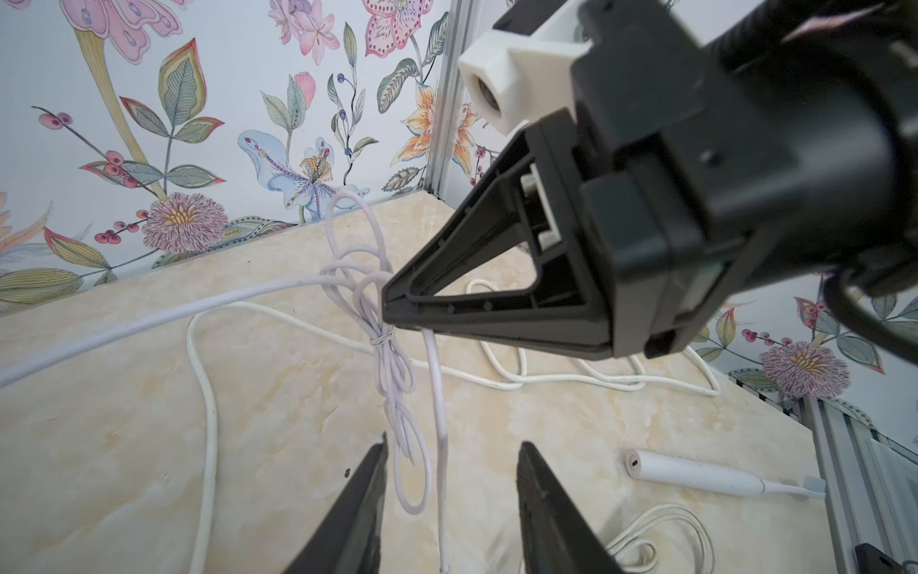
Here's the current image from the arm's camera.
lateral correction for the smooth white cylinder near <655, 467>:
right
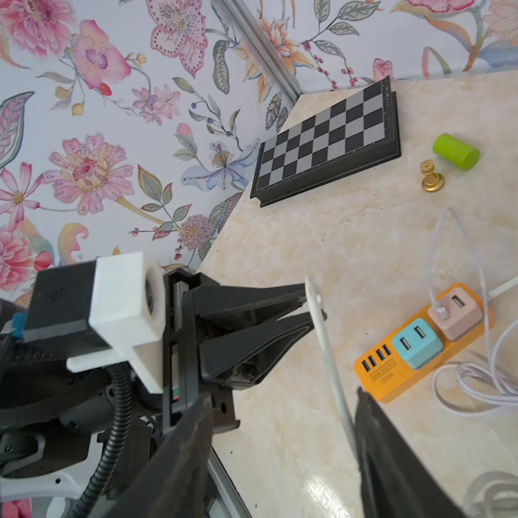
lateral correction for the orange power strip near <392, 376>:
right
